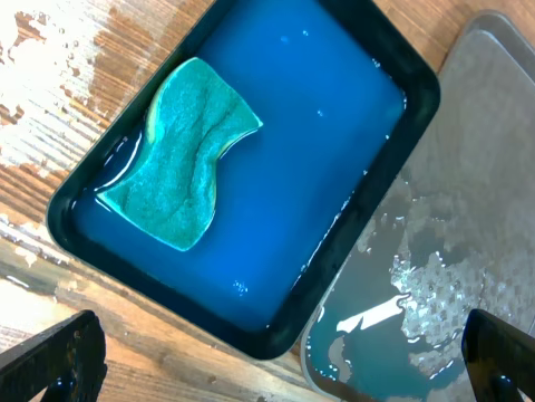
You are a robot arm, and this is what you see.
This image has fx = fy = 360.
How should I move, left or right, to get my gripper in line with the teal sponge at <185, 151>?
left
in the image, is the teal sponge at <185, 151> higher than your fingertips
yes
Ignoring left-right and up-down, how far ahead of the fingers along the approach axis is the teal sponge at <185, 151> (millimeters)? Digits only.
152
